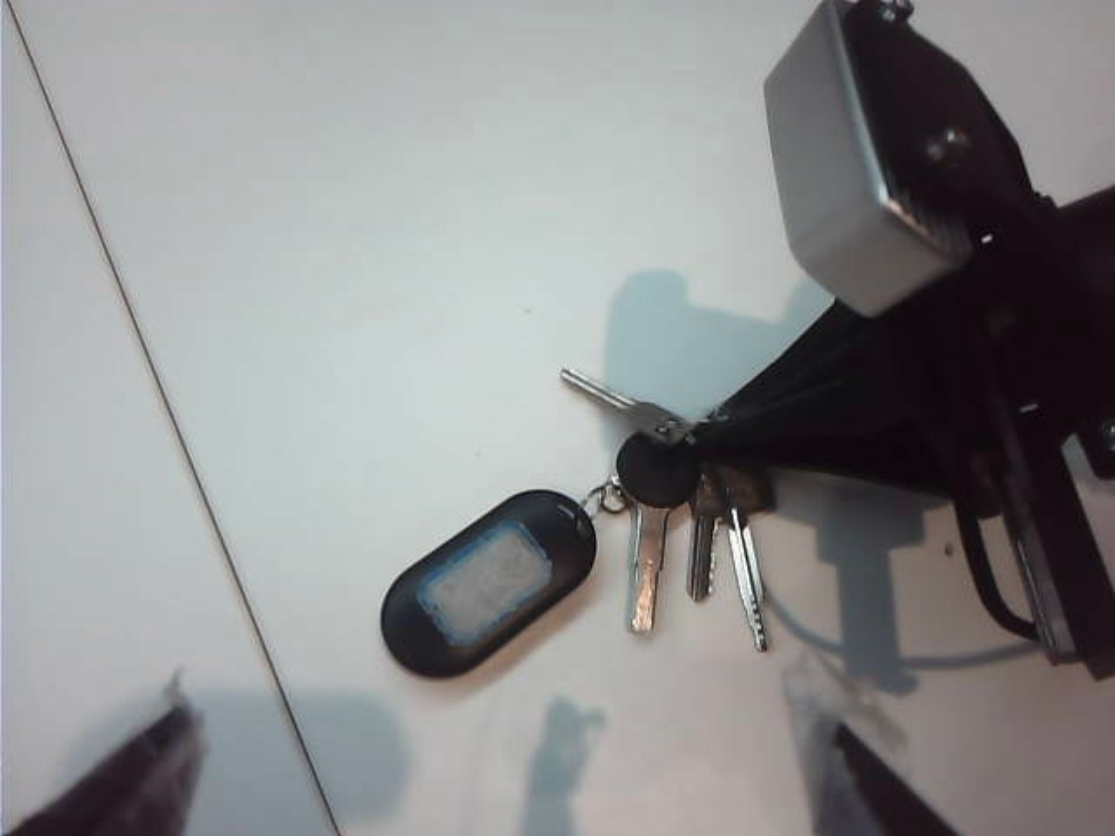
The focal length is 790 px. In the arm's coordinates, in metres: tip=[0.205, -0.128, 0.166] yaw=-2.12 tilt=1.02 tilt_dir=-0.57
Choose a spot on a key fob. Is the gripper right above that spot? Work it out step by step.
Key fob: at (466, 600)
Going straight down, the gripper lands at: (509, 809)
Error right in the picture ≈ -0.015 m
Error up in the picture ≈ 0.052 m
Picture right, in the arm's axes = (cos(yaw), sin(yaw)) = (cos(-2.12), sin(-2.12)) = (-0.522, -0.853)
Picture up, in the arm's axes = (-sin(yaw), cos(yaw)) = (0.853, -0.522)
Move = error right × picture right + error up × picture up = -0.015 × (-0.522, -0.853) + 0.052 × (0.853, -0.522) = (0.052, -0.014) m
Goal = tip + move = (0.205, -0.128) + (0.052, -0.014) = (0.257, -0.142) m
Length of the move = √(0.052² + (-0.014)²) = 0.054 m
Lined up (within 0.02 m)? 0.054 ≥ 0.02, so no
